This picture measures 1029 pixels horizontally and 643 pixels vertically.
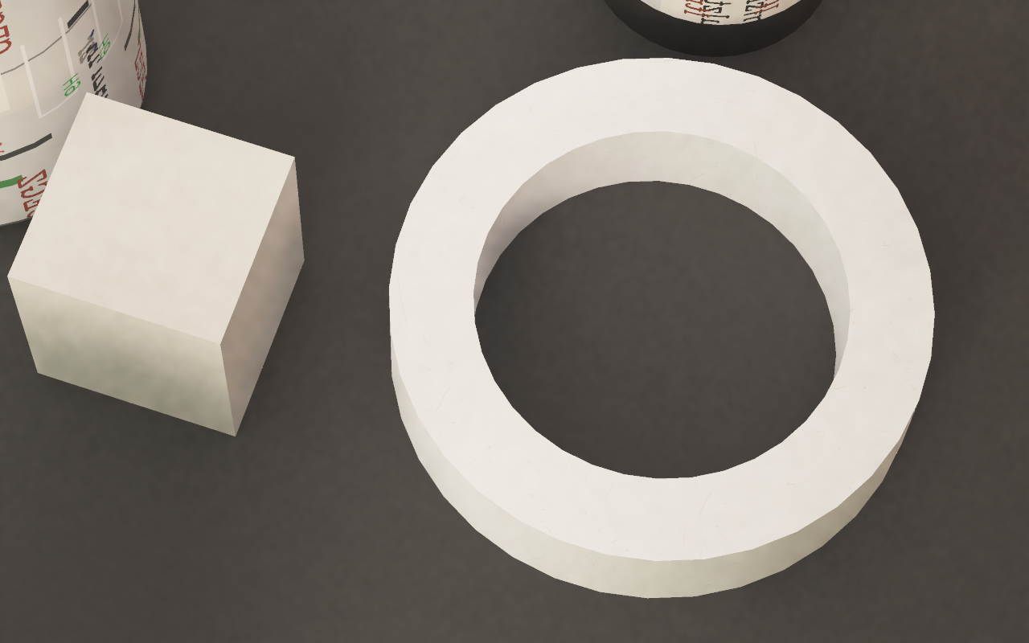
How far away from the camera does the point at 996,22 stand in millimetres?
682

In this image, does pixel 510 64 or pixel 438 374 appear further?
pixel 510 64

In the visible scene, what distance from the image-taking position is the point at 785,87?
26.56 inches

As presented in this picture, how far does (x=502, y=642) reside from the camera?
0.62 metres

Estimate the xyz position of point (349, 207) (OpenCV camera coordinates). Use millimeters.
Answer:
(-35, -24, 661)

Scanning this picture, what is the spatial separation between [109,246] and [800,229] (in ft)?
0.48

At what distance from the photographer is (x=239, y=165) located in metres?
0.61

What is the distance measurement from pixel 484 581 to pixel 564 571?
0.02 meters

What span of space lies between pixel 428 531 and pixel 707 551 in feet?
0.20

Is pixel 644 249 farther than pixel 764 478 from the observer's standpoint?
Yes

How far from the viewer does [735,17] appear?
2.167 feet

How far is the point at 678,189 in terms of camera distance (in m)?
0.67

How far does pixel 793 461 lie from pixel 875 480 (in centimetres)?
2.1

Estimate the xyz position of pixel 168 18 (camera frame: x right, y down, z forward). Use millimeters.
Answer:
(-75, -66, 677)

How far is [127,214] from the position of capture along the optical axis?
23.78 inches

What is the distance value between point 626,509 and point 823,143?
90 millimetres

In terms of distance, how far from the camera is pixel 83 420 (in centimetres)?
64.1

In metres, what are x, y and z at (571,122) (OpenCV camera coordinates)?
(0.012, -0.041, 0.643)

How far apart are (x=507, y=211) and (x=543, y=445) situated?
5.4 centimetres

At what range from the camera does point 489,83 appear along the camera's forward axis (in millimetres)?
673
